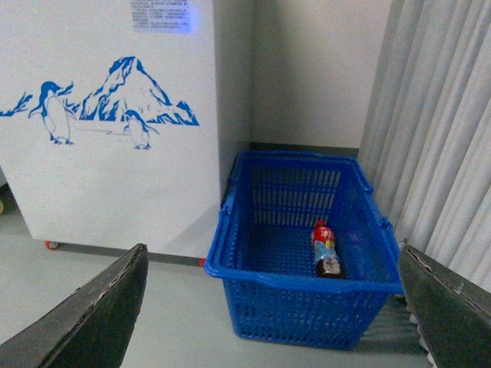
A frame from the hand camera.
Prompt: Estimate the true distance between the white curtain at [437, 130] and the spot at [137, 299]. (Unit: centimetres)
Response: About 64.4 cm, straight-line.

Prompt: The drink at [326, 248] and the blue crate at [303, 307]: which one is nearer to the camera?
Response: The closer one is the blue crate.

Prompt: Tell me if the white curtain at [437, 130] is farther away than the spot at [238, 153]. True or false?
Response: False.

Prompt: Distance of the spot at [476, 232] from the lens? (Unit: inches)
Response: Looks like 19.4 in.

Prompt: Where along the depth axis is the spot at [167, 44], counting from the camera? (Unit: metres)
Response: I'd estimate 0.516 m.

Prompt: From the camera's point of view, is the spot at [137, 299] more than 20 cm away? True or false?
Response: False.

